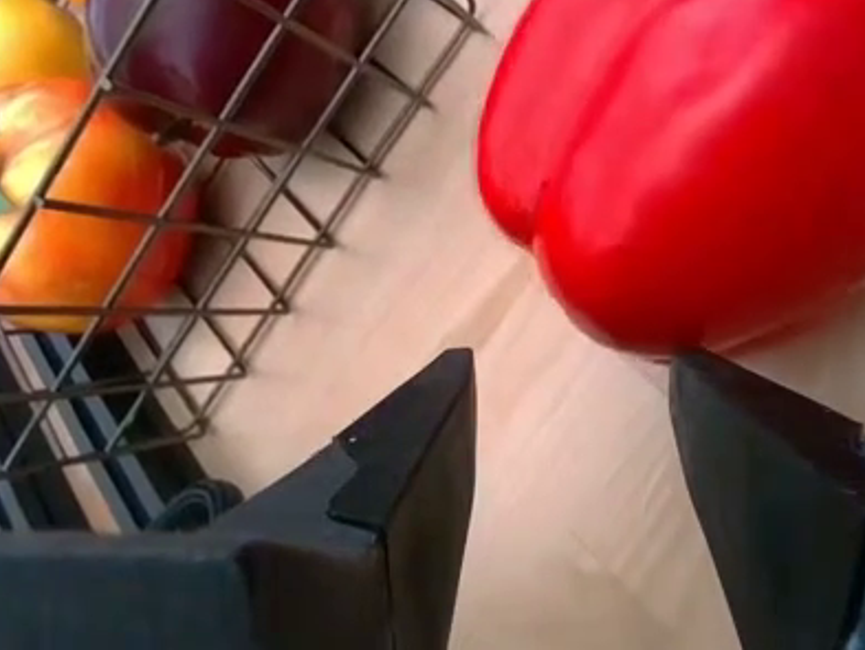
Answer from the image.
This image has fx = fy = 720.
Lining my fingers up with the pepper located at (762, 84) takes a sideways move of 2.4 cm right.
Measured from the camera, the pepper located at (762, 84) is 9.3 cm away.
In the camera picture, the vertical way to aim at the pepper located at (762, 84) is up.
